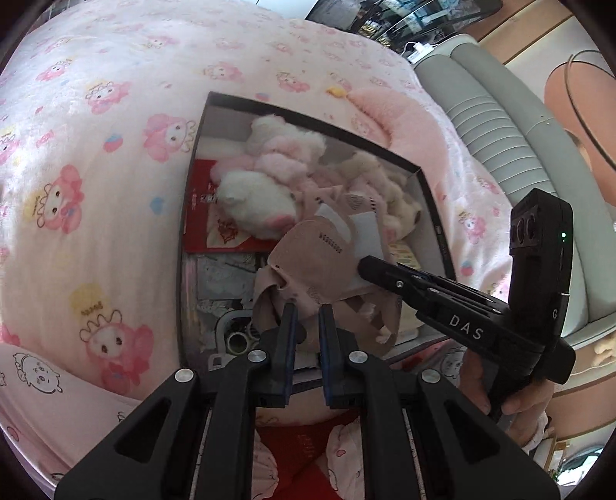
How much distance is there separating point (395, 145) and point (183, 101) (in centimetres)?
39.9

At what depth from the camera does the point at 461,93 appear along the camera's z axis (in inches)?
28.29

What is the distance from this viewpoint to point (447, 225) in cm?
43.1

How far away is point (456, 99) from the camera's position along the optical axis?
74.3 cm

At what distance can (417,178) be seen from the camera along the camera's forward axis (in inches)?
12.10

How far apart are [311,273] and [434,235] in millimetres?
209

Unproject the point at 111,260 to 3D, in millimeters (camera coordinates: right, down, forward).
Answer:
(-181, 10, 163)

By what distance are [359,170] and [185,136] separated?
0.709 ft

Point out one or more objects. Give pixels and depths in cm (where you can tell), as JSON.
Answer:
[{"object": "red packet", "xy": [200, 208], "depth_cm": 17.9}, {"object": "pink-and-white plush", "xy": [266, 169], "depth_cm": 16.2}, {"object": "pink cartoon-print blanket", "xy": [96, 127]}]

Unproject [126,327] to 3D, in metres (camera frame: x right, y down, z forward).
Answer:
(-0.162, 0.069, 0.158)

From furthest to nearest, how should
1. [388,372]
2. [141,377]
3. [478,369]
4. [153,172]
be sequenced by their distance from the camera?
[153,172] > [141,377] > [478,369] > [388,372]

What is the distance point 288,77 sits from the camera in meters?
0.410

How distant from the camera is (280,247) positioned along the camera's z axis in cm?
15.8

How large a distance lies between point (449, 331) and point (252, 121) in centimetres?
23.2

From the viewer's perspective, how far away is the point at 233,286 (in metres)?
0.179

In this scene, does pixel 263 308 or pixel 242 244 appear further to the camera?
pixel 242 244

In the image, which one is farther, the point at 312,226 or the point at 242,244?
the point at 242,244

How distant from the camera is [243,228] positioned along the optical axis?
6.76 inches
